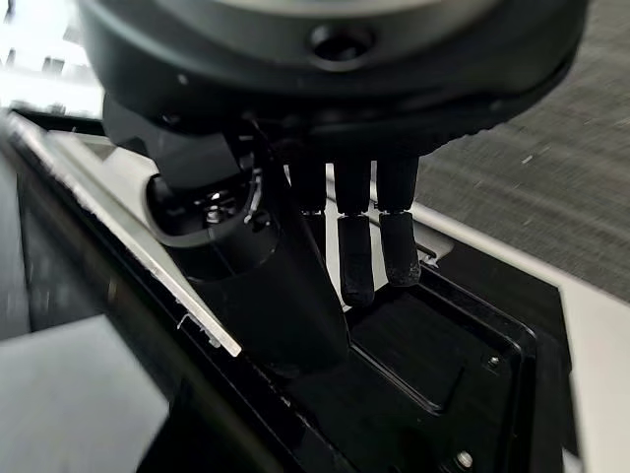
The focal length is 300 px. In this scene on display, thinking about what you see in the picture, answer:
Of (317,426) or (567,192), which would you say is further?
(567,192)

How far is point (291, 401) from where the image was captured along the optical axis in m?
0.127

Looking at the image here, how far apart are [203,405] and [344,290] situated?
0.243 ft

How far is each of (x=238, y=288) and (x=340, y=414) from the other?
96 millimetres

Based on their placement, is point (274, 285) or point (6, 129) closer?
point (274, 285)

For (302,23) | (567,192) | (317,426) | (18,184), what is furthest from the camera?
(567,192)

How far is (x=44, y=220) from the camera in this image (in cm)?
17.4

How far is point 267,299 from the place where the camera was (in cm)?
6.7

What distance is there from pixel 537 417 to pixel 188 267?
0.190 meters

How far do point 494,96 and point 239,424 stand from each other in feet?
0.421

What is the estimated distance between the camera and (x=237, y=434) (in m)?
0.112

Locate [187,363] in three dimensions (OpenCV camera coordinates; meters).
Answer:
(-0.054, 0.050, 0.127)

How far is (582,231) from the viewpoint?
56.7 cm

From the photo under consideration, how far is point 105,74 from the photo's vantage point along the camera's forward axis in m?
0.048

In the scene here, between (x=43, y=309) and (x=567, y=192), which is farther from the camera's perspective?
(x=567, y=192)

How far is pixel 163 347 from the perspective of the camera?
0.131 m

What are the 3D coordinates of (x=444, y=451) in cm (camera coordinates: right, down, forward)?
(5.9, 9.3, 13.4)

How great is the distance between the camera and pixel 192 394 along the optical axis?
0.398ft

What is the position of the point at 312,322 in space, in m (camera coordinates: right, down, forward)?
(0.000, 0.019, 0.075)

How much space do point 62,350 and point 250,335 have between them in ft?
0.385

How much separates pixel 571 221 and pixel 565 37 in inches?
27.44

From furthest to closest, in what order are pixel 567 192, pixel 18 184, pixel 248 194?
pixel 567 192 → pixel 18 184 → pixel 248 194

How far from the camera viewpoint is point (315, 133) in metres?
0.060
